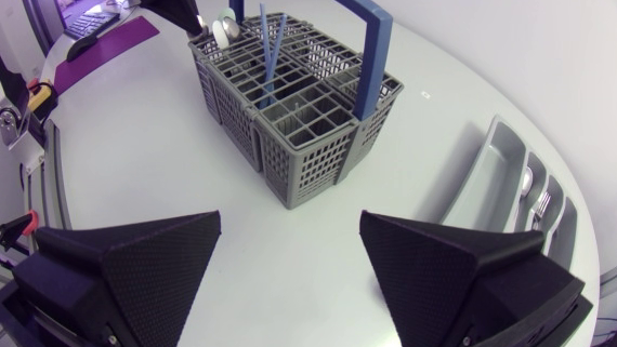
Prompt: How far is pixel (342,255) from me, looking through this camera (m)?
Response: 0.257

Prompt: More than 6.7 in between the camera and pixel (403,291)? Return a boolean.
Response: false

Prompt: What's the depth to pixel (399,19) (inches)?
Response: 23.4

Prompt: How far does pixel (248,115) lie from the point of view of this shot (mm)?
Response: 196

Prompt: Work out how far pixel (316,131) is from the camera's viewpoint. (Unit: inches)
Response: 8.0

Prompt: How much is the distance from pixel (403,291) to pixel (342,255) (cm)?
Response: 18.7

